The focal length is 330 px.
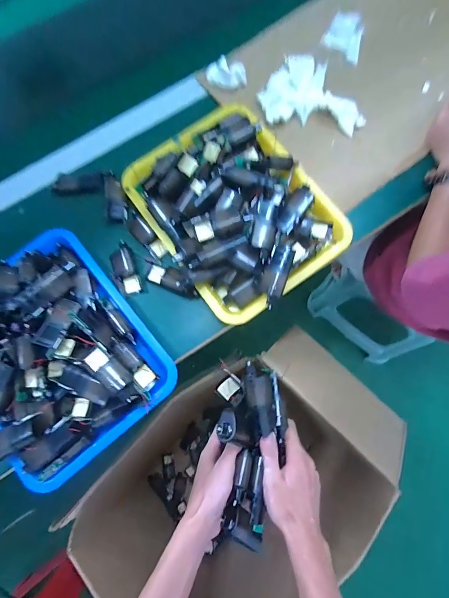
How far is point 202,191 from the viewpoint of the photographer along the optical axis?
530mm

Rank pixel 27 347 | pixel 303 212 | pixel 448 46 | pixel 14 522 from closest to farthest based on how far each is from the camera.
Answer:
1. pixel 27 347
2. pixel 303 212
3. pixel 448 46
4. pixel 14 522

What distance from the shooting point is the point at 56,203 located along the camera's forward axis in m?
0.610

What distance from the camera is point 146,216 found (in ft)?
1.833

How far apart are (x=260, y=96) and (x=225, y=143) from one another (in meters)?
0.134

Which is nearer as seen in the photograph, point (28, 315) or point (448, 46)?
point (28, 315)

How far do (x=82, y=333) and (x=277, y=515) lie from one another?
0.346 metres

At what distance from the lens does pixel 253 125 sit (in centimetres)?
55.3

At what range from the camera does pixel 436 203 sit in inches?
21.83

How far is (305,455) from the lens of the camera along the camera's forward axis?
1.447ft

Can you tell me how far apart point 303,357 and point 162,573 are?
542 millimetres

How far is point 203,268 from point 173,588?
381 millimetres

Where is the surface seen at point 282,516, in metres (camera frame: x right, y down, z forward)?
(0.069, 0.257, 0.392)

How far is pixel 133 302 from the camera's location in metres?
0.543

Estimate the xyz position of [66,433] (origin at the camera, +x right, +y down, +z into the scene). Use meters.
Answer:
(-0.222, 0.189, 0.467)

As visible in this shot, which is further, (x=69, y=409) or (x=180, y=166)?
(x=180, y=166)

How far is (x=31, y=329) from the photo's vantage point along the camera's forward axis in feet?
1.603

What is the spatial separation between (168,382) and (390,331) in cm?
79.5

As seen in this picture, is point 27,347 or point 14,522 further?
point 14,522

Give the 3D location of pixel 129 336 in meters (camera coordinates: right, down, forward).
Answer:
(-0.145, 0.057, 0.506)

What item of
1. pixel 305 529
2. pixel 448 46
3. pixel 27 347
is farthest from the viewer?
pixel 448 46

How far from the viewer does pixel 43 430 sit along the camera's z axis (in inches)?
18.07

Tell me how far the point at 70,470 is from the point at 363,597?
4.713 ft
